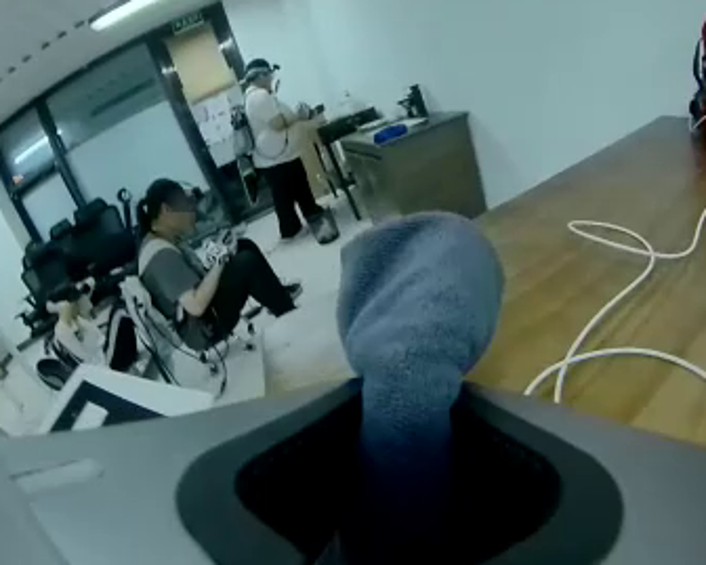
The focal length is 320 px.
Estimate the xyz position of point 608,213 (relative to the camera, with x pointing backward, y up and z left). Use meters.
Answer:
(-0.339, 0.085, -0.344)

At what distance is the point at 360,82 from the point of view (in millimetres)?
2248

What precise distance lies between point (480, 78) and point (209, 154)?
3491 mm

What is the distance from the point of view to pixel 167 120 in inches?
131.40

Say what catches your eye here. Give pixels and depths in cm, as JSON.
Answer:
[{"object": "cloth", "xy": [414, 314], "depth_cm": 9.3}]

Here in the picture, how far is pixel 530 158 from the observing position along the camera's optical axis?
42.49 inches

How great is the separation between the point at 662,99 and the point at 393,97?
1.694 m

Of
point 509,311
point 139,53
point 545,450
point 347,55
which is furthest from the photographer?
point 139,53

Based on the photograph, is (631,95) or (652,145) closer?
(652,145)

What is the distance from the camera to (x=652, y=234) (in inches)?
10.69

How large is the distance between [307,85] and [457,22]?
2.681 meters

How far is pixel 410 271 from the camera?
0.101m

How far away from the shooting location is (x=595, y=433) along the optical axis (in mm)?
62

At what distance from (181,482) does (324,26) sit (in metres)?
3.279

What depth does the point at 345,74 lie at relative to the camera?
2460 millimetres

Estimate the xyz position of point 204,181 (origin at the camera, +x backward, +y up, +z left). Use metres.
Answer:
(-3.741, 1.194, 1.872)

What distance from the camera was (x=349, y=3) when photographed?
1743 millimetres

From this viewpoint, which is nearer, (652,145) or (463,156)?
(652,145)
